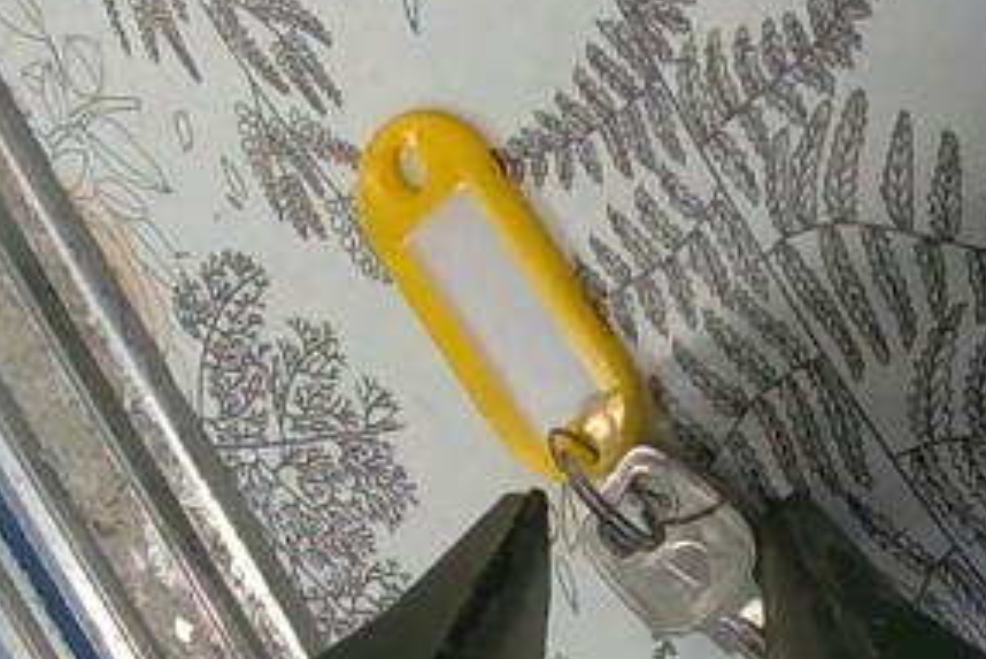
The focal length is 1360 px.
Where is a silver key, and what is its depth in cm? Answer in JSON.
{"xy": [680, 560], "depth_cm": 16.0}
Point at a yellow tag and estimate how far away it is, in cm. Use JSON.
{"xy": [474, 274], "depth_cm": 16.1}
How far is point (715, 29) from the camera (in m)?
0.134
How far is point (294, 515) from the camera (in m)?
0.202
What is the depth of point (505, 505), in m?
0.142
